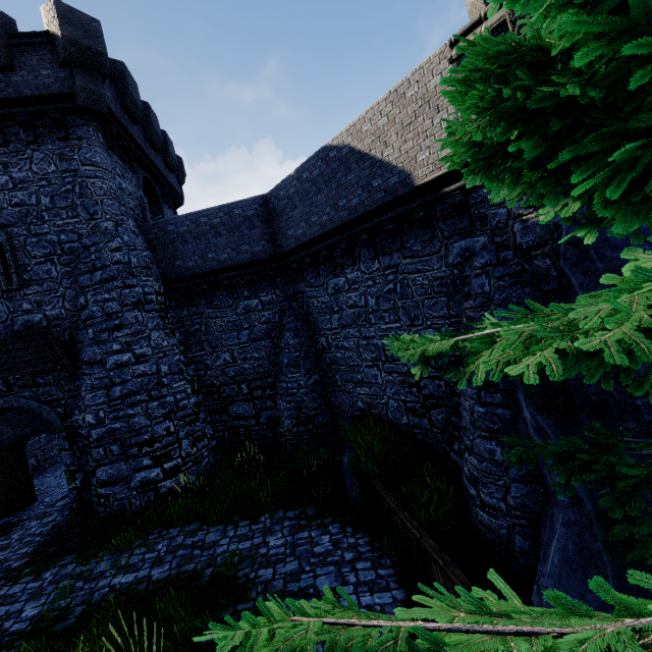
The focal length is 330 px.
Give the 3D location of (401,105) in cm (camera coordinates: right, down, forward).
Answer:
(185, -538, 795)

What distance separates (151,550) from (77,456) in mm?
5760

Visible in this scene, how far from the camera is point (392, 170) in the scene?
8500mm

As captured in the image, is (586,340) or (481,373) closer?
(586,340)

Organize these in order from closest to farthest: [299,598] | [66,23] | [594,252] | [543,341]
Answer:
[543,341] → [594,252] → [299,598] → [66,23]

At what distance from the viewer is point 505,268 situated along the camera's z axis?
22.9ft

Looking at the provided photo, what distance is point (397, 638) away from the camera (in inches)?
43.5

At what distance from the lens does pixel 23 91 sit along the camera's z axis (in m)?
11.0

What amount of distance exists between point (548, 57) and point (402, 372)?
921 centimetres

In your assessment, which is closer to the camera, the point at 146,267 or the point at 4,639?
the point at 4,639

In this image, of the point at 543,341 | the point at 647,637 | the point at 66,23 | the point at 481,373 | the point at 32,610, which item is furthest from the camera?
the point at 66,23

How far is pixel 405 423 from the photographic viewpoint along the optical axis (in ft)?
34.3

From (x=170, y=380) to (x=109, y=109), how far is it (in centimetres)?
1047

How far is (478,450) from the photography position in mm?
7012

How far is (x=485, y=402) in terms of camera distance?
6.93 m

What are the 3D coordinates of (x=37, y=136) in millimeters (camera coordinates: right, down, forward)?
(-10251, -6743, 11570)

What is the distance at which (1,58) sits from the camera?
34.9 ft

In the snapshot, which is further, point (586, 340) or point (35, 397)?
point (35, 397)

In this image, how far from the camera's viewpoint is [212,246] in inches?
543

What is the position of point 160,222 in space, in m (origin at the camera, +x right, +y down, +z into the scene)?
(-7.10, -4.44, 13.98)

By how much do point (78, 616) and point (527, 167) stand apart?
429 inches

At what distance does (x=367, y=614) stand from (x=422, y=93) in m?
9.23

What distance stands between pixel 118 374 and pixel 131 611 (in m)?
6.98
